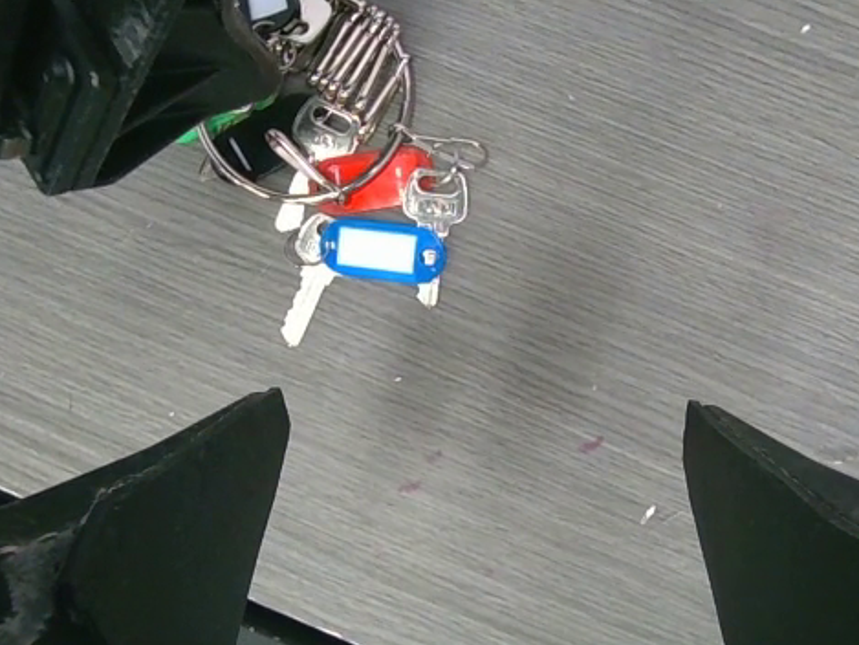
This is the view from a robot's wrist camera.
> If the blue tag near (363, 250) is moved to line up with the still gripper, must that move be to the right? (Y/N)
Y
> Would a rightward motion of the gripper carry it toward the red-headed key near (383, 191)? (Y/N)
N
